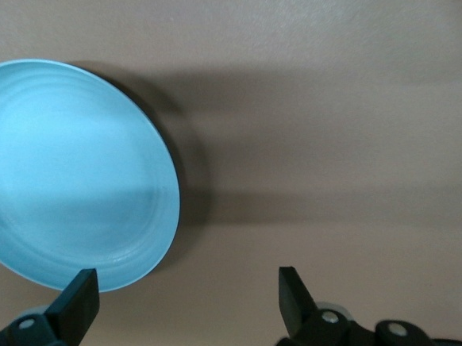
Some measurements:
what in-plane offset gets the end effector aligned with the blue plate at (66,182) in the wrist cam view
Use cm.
That's 11.1 centimetres to the left and 2.9 centimetres up.

